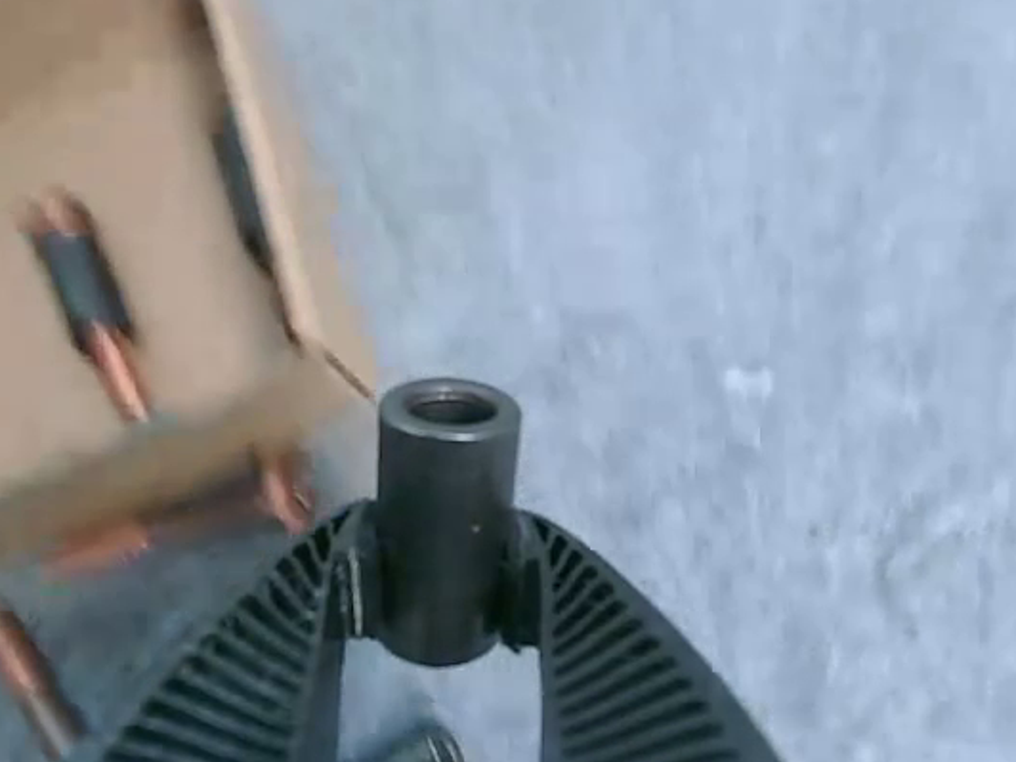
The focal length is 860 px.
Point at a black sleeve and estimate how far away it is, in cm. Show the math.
Location: (449, 482)
Opposite edges: (443, 665), (450, 379)
Apparent size = √((450 - 443)² + (665 - 379)²) = 286 px
Actual size ≈ 4.0 cm
Depth = focal length × actual size / apparent size = 860 × 4.0 / 286 = 12.0 cm
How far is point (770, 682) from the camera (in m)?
0.195
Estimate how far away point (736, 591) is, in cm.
20.3
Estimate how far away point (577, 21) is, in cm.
26.6
